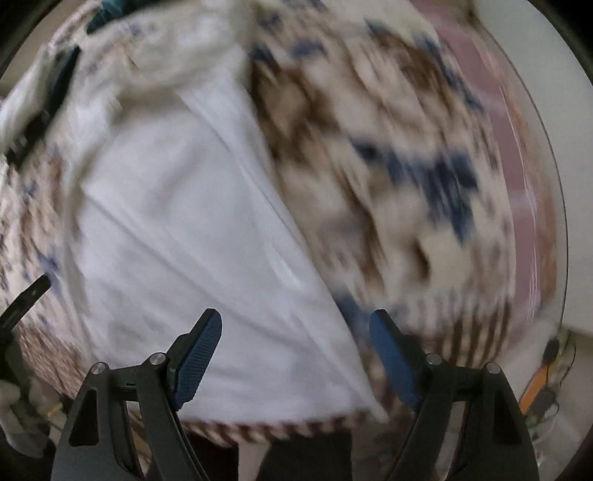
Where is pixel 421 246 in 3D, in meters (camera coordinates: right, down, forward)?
(0.134, -0.003, 0.214)

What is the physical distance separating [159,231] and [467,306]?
0.377 m

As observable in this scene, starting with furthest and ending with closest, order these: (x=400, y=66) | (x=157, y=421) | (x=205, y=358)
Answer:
(x=400, y=66) > (x=205, y=358) > (x=157, y=421)

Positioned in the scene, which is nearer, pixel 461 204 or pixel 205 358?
pixel 205 358

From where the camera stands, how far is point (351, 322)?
0.728 ft

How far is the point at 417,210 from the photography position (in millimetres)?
213

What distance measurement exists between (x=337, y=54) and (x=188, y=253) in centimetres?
30.7

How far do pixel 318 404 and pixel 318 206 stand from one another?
8.96 inches

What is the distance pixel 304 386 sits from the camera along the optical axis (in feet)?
0.733

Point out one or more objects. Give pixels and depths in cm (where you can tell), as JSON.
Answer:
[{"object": "patterned cloth", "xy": [389, 166], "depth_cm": 21.4}, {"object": "pink band", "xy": [519, 177]}]

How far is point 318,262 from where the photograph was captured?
0.223 metres

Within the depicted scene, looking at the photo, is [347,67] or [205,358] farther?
[347,67]

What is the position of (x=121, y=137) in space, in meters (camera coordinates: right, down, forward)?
(-0.246, -0.157, 0.222)

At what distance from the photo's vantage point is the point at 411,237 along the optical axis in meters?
0.214

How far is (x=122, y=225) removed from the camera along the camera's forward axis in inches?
9.03

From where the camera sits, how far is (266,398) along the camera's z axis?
8.97 inches

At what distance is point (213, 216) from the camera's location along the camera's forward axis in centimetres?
22.1

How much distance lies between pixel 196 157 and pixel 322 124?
0.460 ft
